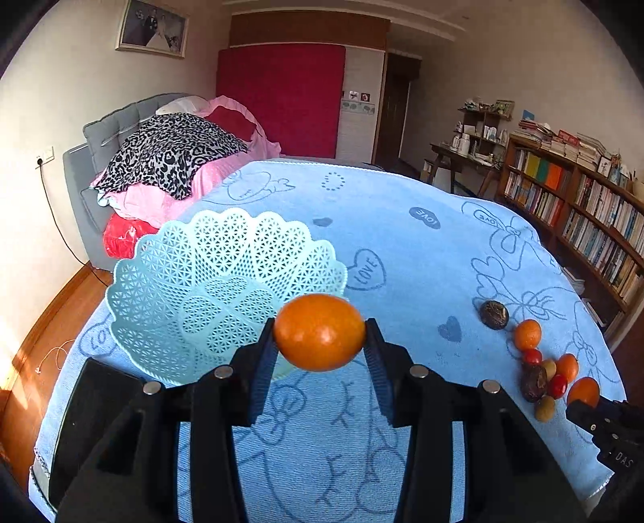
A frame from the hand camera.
Q: How far back from the lens is the surface at (504, 224) in cm? Answer in JSON.
A: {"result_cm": 47.8}
Q: What's nearer the camera in this picture, the surface at (336, 125) or the surface at (247, 172)? Answer in JSON.
A: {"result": "surface at (247, 172)"}
Q: I'd like the distance from the camera to the surface at (507, 112). [cm] Answer in JSON.
A: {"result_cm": 160.0}
Q: Camera distance of the surface at (441, 412) in cm? Answer in JSON.
A: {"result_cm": 5.5}
Q: Nearer to camera: the surface at (195, 322), or the surface at (490, 149)? Answer in JSON.
A: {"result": "surface at (195, 322)"}
